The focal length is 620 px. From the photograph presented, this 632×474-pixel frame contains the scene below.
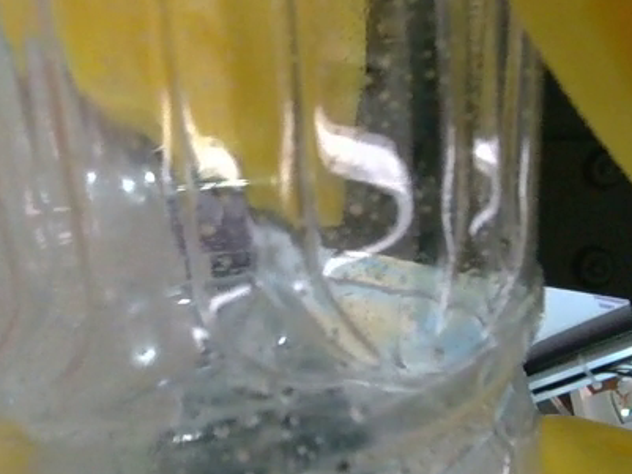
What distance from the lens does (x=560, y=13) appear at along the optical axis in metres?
0.037

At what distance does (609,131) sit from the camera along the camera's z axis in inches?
1.83

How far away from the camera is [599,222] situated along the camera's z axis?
93 millimetres

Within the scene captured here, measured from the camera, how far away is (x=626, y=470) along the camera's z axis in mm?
75

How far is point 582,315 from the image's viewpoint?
26.35 inches

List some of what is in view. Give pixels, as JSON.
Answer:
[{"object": "clear bottle", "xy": [249, 311]}]

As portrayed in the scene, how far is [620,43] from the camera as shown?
3.8 cm

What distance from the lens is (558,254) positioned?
99 mm
